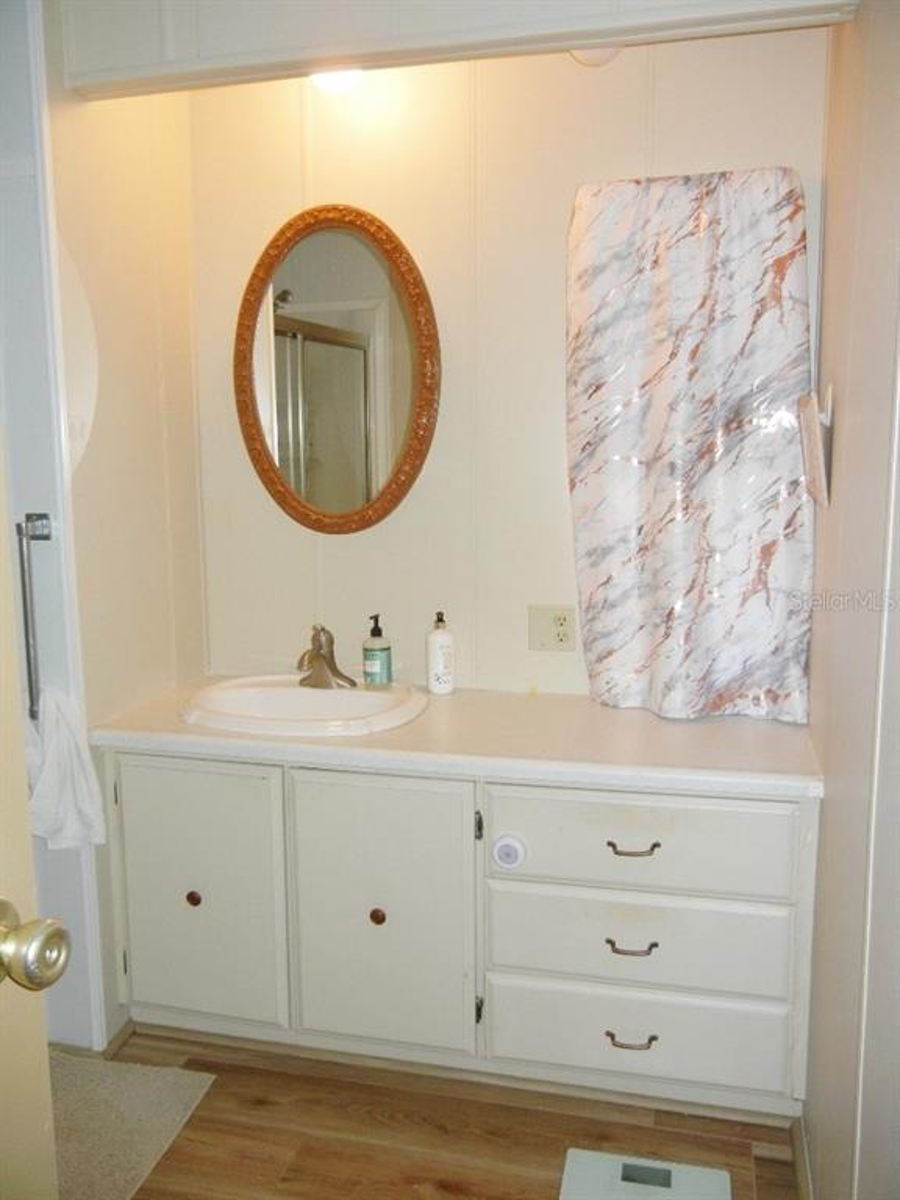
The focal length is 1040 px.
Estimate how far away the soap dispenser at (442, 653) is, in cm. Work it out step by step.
Edge pixels: (440, 610), (439, 696)
Physical size ≈ 21.2 cm
Size in the image = √((440 − 439)² + (696 − 610)²) = 86 px
Distance = focal length × physical size ÷ size in the image = 1040 × 21.2 ÷ 86 = 256.4 cm
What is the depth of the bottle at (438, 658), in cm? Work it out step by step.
Edge pixels: (440, 610), (440, 696)
Physical size ≈ 21.2 cm
Size in the image = 696 − 610 = 86 px
Distance = focal length × physical size ÷ size in the image = 1040 × 21.2 ÷ 86 = 256.4 cm
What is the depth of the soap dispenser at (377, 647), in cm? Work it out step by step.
Edge pixels: (376, 614), (377, 688)
Physical size ≈ 18.4 cm
Size in the image = √((377 − 376)² + (688 − 614)²) = 74 px
Distance = focal length × physical size ÷ size in the image = 1040 × 18.4 ÷ 74 = 258.6 cm
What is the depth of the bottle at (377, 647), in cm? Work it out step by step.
Edge pixels: (377, 614), (377, 688)
Physical size ≈ 18.6 cm
Size in the image = 688 − 614 = 74 px
Distance = focal length × physical size ÷ size in the image = 1040 × 18.6 ÷ 74 = 261.4 cm
